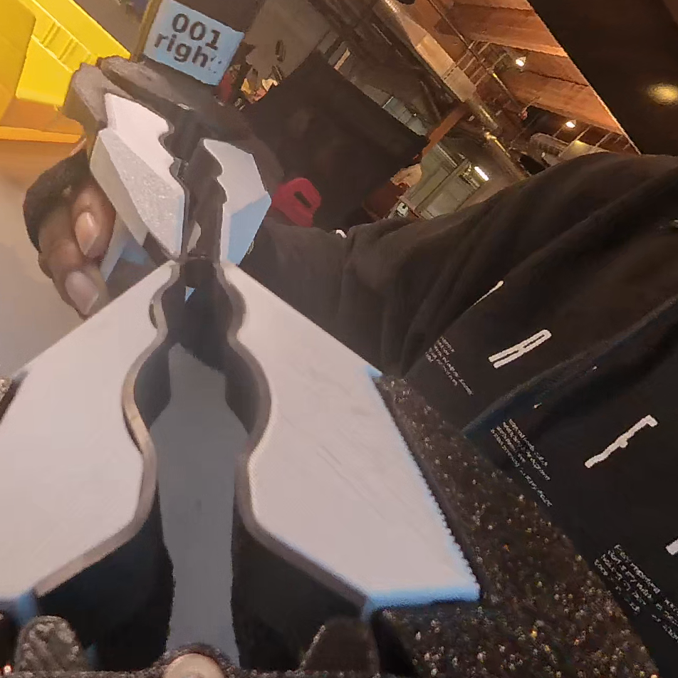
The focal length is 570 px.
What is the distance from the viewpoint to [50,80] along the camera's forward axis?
51.0 centimetres

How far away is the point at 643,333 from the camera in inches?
11.57

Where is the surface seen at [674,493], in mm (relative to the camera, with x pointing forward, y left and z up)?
(253, -119, -57)

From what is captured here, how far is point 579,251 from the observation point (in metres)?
0.353

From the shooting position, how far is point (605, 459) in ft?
0.898

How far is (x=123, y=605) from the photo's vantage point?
68mm

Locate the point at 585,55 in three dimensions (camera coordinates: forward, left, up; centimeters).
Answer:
(448.4, -160.4, 199.5)

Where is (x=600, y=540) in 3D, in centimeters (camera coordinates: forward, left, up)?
(25.8, -9.5, -7.9)

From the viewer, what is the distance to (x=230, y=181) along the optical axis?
0.196 meters

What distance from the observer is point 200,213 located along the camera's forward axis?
17.4 cm

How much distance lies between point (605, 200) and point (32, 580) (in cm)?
37.4

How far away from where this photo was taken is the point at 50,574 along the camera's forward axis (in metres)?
0.060

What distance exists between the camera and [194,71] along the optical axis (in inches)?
10.36
